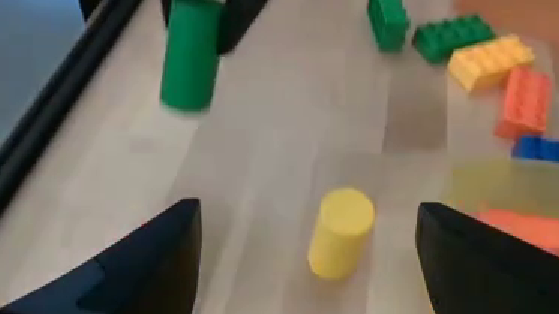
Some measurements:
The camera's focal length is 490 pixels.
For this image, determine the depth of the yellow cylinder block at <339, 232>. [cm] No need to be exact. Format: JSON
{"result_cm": 26}
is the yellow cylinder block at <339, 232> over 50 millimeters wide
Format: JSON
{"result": false}
